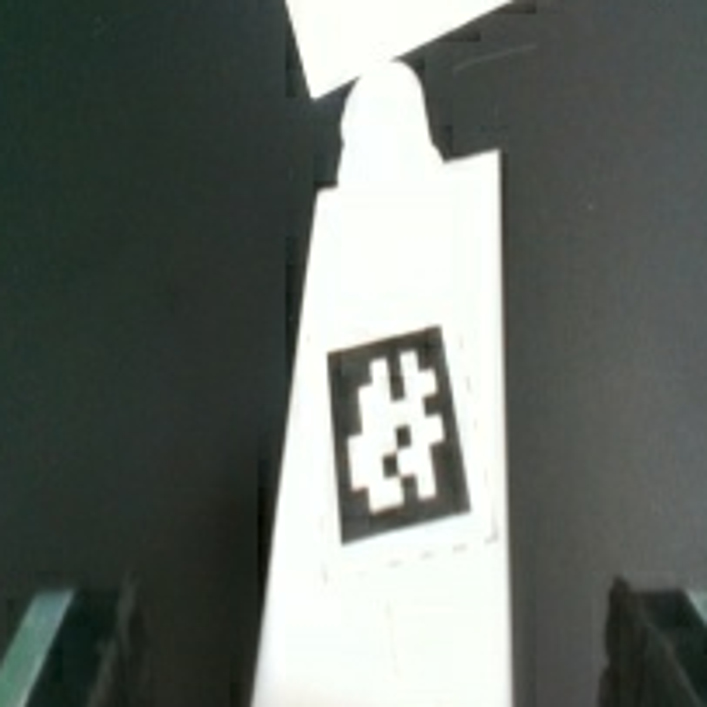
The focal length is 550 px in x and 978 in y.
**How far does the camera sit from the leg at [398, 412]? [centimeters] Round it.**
About 9 cm

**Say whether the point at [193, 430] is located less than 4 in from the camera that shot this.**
No

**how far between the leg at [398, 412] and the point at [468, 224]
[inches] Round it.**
About 1 in

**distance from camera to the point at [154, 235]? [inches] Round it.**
About 6 in

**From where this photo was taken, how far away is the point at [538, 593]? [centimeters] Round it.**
About 12 cm

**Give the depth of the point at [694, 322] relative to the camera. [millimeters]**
About 137 mm

